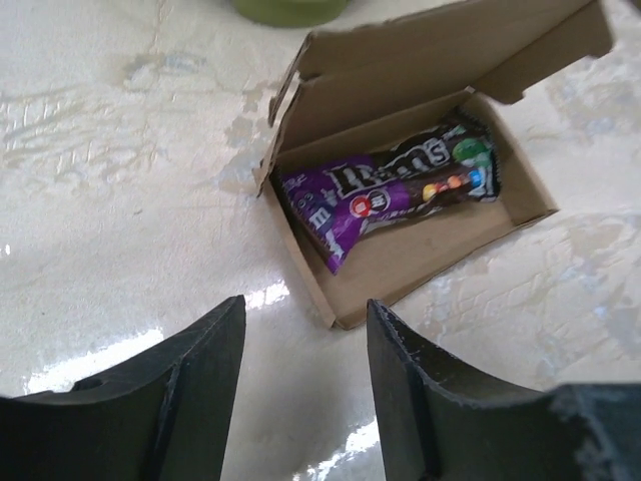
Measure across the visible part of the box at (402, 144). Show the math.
Actual size: about 15.1 cm
Endpoints: (271, 210), (611, 40)
Apparent size = sqrt((611 - 271)^2 + (210 - 40)^2) = 380 px
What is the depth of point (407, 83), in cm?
14.6
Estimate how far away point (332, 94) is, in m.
0.124
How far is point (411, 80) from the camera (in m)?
0.145
